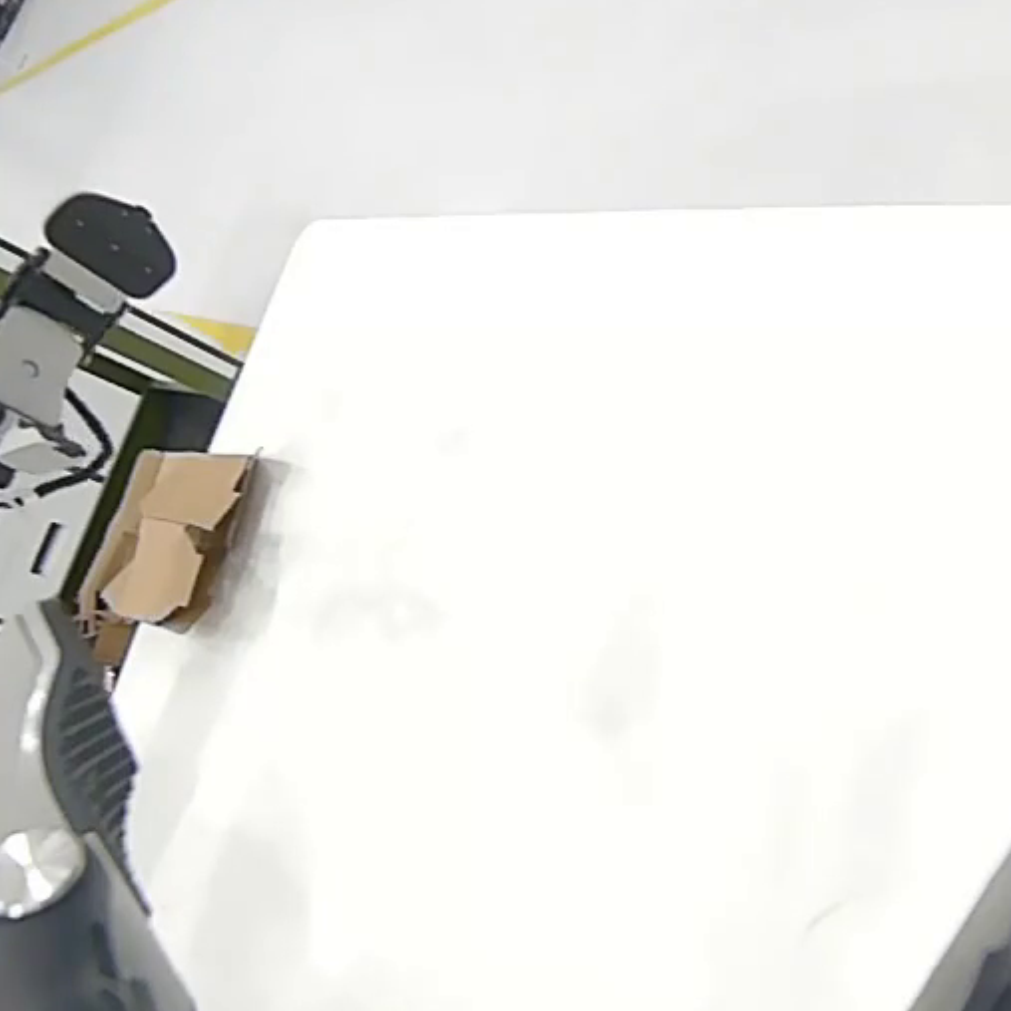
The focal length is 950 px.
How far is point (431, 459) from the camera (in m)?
0.607
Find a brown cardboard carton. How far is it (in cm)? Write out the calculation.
Location: (164, 541)
Edge pixels: (136, 620), (196, 455)
Span in pixels = √((196 − 136)² + (620 − 455)²) = 176 px
Physical span ≈ 14.1 cm
Distance = focal length × physical span / span in pixels = 950 × 14.1 / 176 = 76.1 cm
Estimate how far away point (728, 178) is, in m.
1.428
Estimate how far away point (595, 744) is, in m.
0.456
